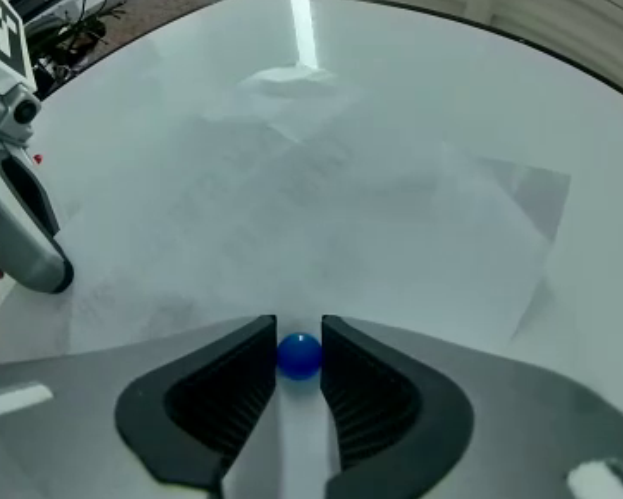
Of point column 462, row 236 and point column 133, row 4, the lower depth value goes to point column 462, row 236.
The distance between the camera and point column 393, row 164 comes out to 15 centimeters.
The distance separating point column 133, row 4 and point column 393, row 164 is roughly 471 centimeters.
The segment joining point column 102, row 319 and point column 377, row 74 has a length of 27 centimeters.
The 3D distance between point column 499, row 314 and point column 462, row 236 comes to 4 centimeters.
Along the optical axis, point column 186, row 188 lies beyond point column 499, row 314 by 5 centimeters.
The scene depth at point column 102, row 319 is 12 centimeters.
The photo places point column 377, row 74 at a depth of 19 centimeters.
